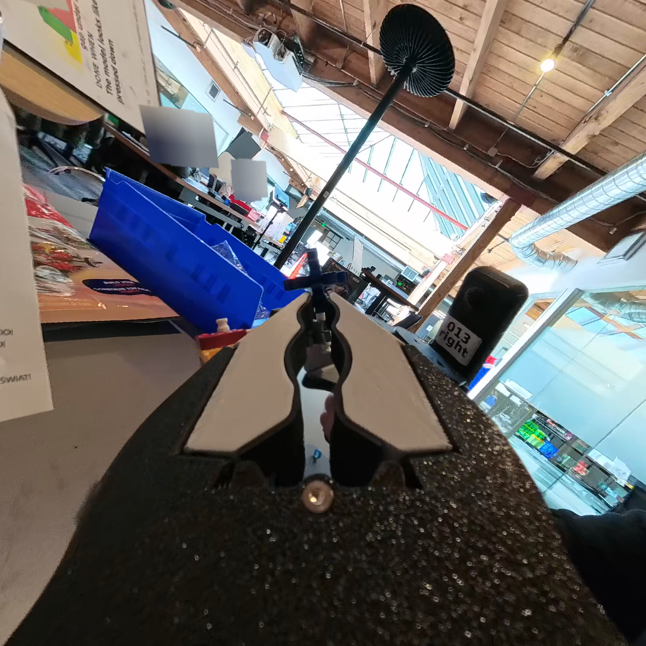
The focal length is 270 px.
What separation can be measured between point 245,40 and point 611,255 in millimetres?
5752

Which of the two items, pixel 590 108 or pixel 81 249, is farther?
pixel 590 108

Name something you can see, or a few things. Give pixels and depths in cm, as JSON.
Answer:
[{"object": "blue bin", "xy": [175, 252], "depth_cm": 35.7}]

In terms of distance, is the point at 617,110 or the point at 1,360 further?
the point at 617,110

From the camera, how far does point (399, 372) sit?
0.276ft

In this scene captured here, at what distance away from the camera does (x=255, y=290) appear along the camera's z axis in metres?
0.334

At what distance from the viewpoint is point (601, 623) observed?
0.041m

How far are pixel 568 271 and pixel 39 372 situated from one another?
508.2 cm

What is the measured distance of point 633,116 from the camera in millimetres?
2372

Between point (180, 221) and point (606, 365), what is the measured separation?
400.3cm

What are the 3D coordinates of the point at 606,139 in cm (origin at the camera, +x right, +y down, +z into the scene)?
(279.1, -181.2, 267.1)

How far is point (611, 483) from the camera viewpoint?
9.139ft

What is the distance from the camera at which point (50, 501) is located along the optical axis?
136 millimetres

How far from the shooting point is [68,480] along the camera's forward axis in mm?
147

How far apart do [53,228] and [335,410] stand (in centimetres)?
46.1

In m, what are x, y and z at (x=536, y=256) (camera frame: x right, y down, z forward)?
(3.118, -0.964, 3.953)

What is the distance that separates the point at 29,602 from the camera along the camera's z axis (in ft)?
0.353

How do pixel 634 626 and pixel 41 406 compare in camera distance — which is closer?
pixel 41 406
